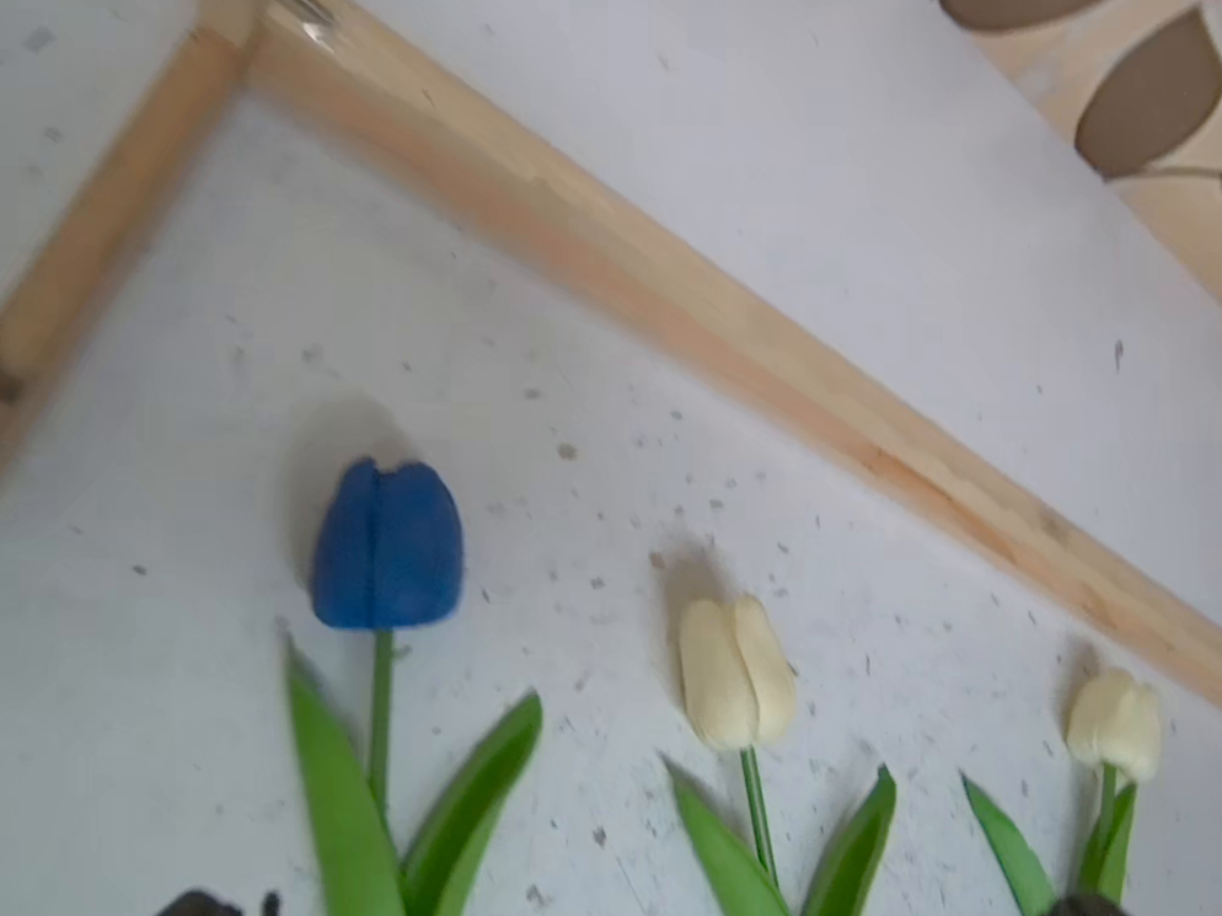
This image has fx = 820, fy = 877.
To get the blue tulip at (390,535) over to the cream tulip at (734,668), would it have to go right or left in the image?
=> Right.
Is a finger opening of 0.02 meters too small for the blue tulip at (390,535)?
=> Yes.
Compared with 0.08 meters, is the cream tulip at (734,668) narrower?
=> Yes.
